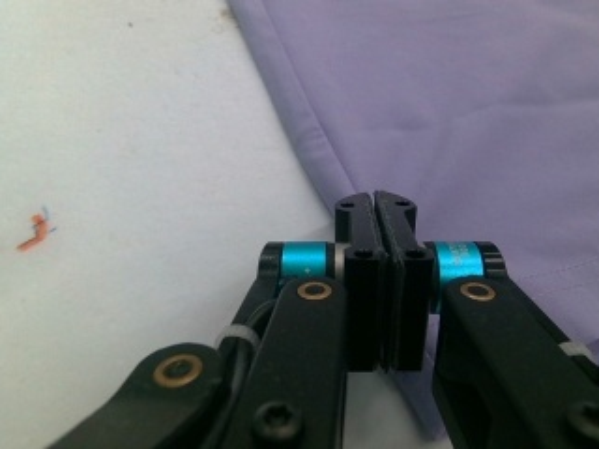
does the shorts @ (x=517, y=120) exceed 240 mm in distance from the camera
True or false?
false
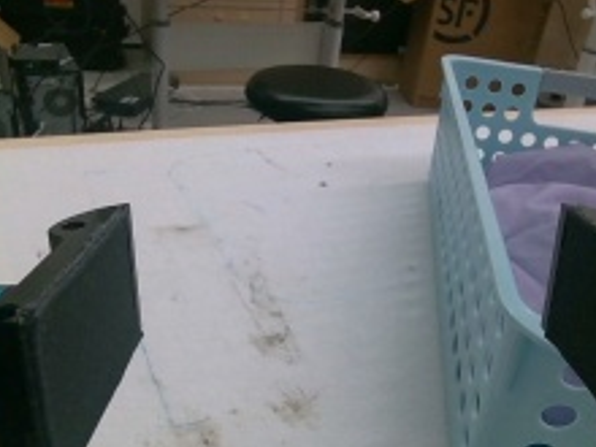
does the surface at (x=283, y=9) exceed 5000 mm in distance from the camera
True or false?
false
